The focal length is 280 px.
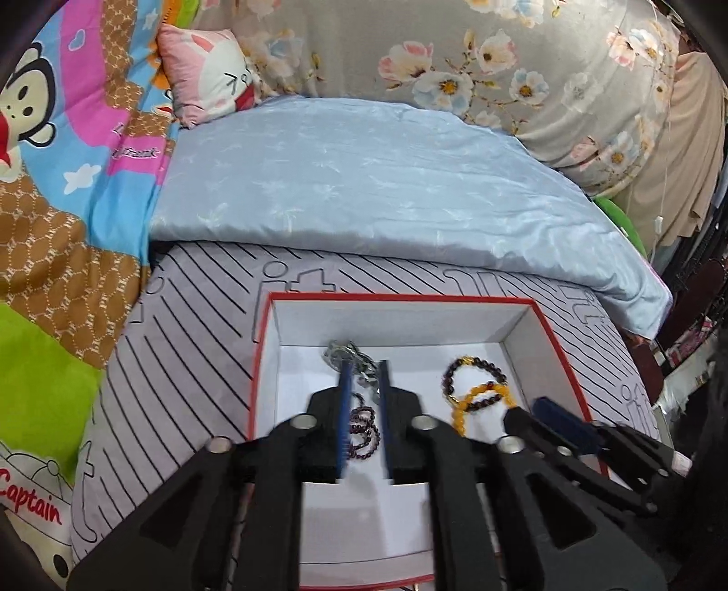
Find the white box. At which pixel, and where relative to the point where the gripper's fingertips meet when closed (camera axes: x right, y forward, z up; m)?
[395,321], offset (0.025, 0.091, 0.015)

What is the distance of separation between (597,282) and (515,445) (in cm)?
49.3

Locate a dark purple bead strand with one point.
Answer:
[365, 431]

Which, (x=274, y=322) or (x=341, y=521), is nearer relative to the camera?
(x=341, y=521)

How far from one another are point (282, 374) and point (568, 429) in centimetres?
21.0

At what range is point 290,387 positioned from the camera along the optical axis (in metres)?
0.206

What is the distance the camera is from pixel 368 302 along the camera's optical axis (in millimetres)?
202

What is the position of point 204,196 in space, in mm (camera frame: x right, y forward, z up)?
(-209, 308, 130)

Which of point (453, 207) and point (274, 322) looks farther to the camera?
point (453, 207)

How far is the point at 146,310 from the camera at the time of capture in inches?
8.72

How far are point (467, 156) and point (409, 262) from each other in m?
0.485

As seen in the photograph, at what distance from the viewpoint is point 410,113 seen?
0.788m

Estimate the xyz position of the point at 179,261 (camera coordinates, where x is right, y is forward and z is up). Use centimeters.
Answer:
(-21.6, 27.5, 4.0)

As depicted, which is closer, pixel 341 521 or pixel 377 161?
pixel 341 521

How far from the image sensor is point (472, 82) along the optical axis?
29.09 inches

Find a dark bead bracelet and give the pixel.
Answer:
[476,373]

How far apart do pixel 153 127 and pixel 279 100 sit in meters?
0.509

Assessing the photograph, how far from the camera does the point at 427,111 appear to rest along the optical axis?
2.651 feet

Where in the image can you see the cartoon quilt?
(68, 182)

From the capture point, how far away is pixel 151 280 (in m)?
0.251

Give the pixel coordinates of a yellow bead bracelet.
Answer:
[459,418]

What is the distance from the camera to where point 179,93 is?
462 millimetres
